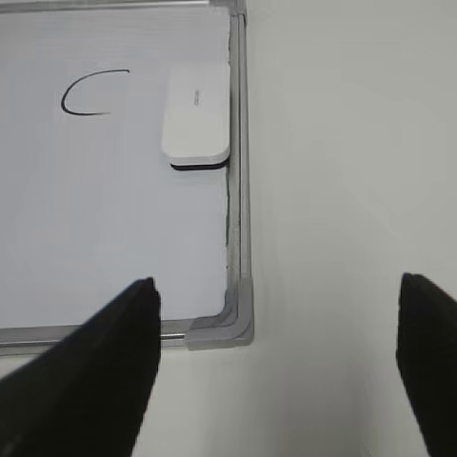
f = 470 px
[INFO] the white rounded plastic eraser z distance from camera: 433 mm
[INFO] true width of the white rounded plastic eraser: 60 mm
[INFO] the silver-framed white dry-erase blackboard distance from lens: 447 mm
